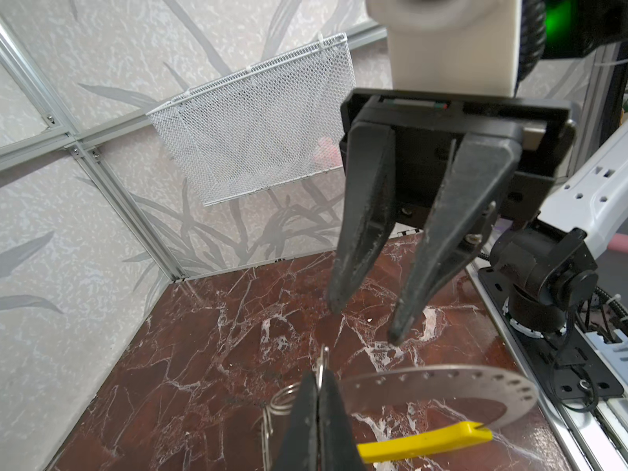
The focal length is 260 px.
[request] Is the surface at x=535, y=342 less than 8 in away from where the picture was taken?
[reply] Nope
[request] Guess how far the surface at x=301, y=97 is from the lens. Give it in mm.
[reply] ~494 mm
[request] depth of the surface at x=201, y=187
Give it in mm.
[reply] ~527 mm
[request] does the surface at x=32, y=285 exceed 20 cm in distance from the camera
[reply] Yep
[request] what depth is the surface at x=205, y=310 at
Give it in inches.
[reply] ~23.6 in
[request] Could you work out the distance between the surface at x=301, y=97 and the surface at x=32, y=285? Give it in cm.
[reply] ~58.3 cm
